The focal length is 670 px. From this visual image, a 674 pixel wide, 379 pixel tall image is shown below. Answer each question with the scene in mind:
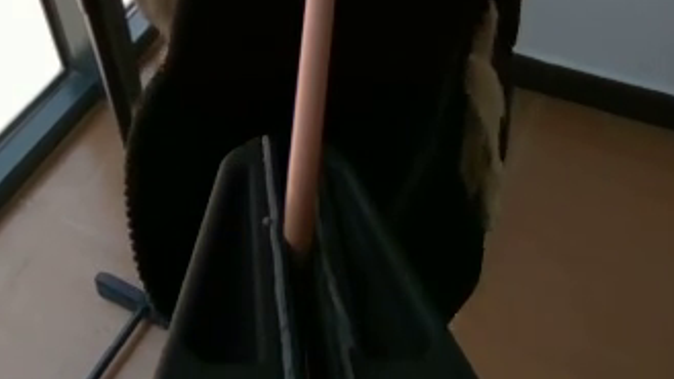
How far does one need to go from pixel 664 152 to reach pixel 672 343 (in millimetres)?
439

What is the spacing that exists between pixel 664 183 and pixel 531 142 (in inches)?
10.50

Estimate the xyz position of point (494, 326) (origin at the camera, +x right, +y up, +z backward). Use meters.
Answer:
(0.277, -0.248, -1.256)

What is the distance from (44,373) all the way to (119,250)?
0.285 m

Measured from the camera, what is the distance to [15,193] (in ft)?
4.611

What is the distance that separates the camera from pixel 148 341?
3.897ft

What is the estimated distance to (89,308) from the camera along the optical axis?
1.230m

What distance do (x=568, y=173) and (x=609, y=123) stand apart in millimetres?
176

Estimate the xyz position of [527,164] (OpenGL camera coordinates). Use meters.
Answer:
(0.394, 0.052, -1.487)

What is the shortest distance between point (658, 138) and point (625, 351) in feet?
1.697

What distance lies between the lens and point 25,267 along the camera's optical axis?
1285 millimetres

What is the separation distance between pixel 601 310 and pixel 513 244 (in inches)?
7.54

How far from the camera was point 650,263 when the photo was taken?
53.28 inches

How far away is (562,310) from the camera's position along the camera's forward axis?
128.5 centimetres

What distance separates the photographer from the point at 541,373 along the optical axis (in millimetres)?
1209

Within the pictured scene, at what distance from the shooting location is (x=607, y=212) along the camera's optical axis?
1.420 metres

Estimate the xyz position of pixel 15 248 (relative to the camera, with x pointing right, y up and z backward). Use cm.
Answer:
(-67.2, -12.5, -130.9)

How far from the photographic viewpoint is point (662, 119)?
1.509 metres
